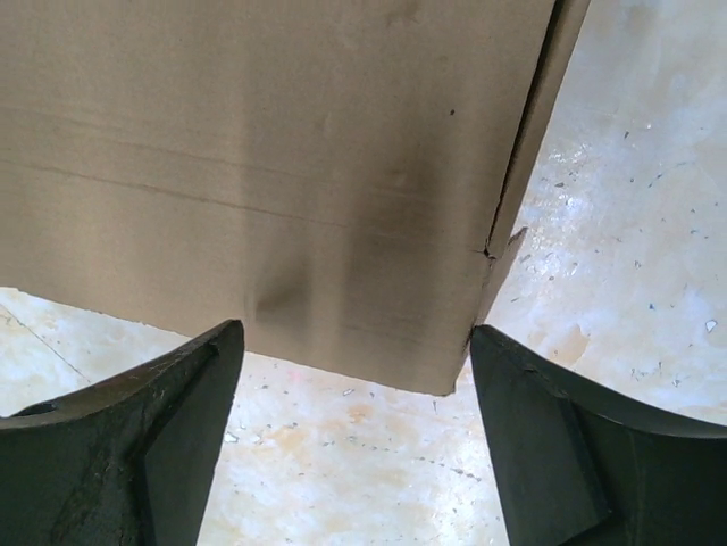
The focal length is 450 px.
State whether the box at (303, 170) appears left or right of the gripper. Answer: Left, judging by the image.
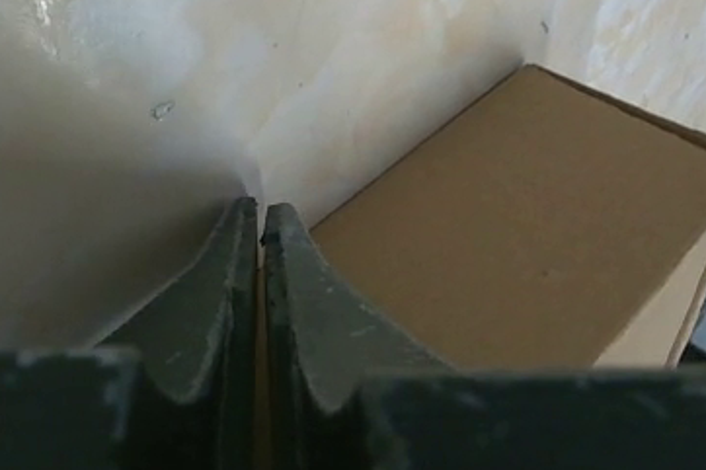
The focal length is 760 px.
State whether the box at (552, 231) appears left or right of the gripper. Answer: Right, judging by the image.
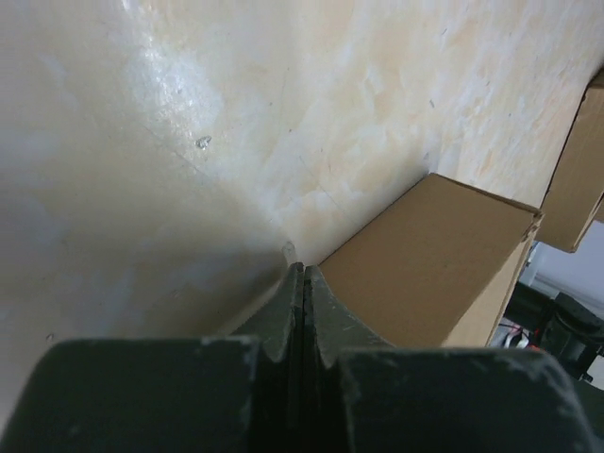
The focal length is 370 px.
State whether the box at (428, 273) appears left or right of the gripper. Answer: Right, judging by the image.
